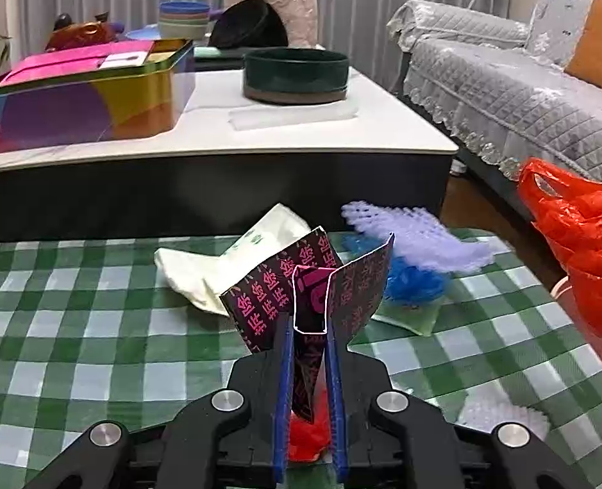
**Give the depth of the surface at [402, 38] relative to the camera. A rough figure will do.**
The surface at [402, 38] is at a depth of 1.52 m.

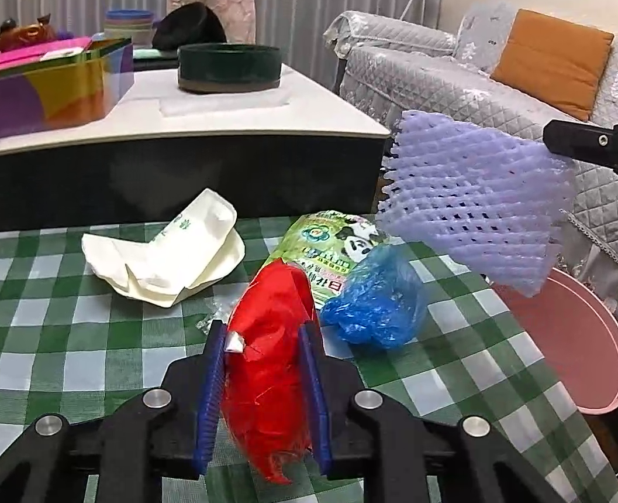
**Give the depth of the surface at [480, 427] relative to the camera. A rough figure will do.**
The surface at [480, 427] is at a depth of 0.07 m.

